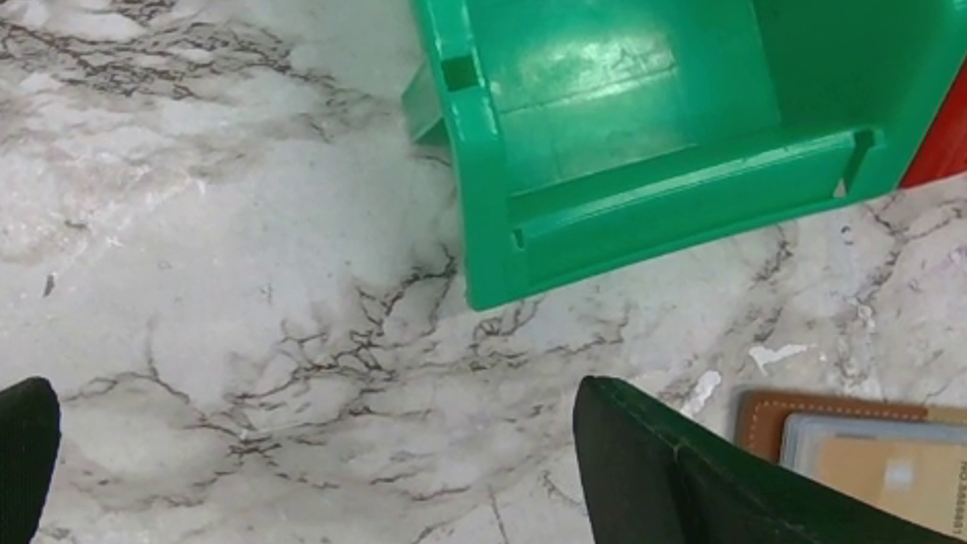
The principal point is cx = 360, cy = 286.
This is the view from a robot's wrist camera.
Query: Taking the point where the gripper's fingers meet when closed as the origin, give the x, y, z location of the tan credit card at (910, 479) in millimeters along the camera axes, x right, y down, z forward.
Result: (173, 39, 116)
